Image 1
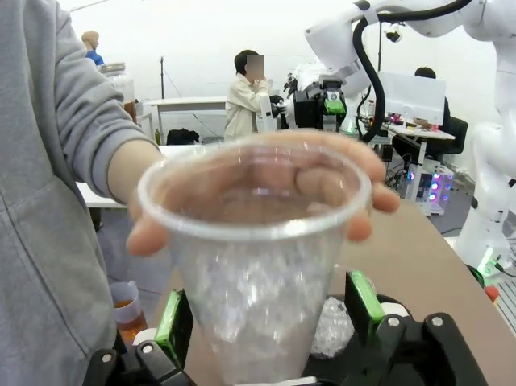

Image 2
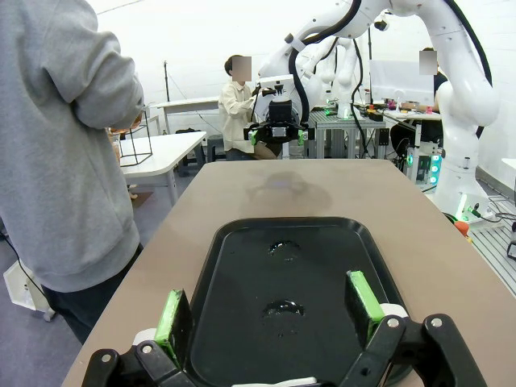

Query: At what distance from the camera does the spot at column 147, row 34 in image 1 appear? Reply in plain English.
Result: The spot at column 147, row 34 in image 1 is at a depth of 323 cm.
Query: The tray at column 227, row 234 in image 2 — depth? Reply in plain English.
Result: The tray at column 227, row 234 in image 2 is at a depth of 52 cm.
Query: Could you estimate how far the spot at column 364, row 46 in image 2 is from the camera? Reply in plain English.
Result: Relative to the camera, the spot at column 364, row 46 in image 2 sits at a depth of 323 cm.
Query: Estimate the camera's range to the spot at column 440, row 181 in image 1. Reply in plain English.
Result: The distance from the camera to the spot at column 440, row 181 in image 1 comes out to 242 cm.
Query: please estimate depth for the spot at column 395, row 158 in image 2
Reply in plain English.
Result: From where the picture was taken, the spot at column 395, row 158 in image 2 is about 266 cm away.
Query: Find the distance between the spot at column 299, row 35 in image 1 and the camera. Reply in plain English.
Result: The photo places the spot at column 299, row 35 in image 1 at a depth of 316 cm.
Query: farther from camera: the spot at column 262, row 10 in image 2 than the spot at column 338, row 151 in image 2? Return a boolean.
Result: true
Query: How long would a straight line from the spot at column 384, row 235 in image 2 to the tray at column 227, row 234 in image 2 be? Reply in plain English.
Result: The distance from the spot at column 384, row 235 in image 2 to the tray at column 227, row 234 in image 2 is 29 cm.
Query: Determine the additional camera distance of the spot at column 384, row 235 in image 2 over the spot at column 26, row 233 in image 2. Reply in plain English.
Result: The depth offset of the spot at column 384, row 235 in image 2 relative to the spot at column 26, row 233 in image 2 is 13 cm.
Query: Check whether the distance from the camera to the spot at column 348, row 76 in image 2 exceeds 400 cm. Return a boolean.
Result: false
